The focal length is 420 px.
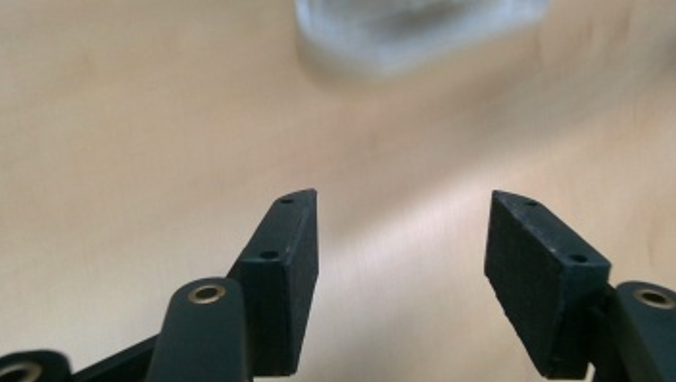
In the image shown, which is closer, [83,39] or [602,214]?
[602,214]

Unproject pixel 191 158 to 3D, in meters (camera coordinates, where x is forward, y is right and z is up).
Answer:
(0.174, -0.060, 0.013)

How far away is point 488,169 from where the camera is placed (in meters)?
0.178

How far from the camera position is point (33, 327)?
0.433ft

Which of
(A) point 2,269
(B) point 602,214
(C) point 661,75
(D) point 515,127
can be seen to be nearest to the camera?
(A) point 2,269

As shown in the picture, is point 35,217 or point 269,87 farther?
point 269,87

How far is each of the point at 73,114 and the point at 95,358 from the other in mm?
110

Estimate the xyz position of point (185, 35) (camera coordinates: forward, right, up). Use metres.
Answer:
(0.225, -0.079, 0.081)

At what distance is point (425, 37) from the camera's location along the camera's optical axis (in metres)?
0.215

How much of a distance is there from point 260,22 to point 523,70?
0.147 metres

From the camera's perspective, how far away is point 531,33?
24.4 cm

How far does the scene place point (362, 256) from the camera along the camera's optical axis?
151mm

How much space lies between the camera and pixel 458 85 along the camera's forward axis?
21.1 cm

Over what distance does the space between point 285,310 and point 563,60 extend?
228 millimetres

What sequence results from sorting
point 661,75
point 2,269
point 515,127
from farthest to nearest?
point 661,75 → point 515,127 → point 2,269

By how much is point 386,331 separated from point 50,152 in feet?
0.489

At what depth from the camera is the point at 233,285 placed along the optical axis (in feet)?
0.231

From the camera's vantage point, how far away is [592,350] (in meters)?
0.064

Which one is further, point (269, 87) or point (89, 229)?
point (269, 87)

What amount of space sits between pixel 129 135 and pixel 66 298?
0.072 m

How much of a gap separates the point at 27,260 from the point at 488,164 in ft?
0.582

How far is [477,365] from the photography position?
0.430ft

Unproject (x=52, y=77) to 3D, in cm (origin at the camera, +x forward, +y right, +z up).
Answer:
(20.0, -13.0, 5.2)
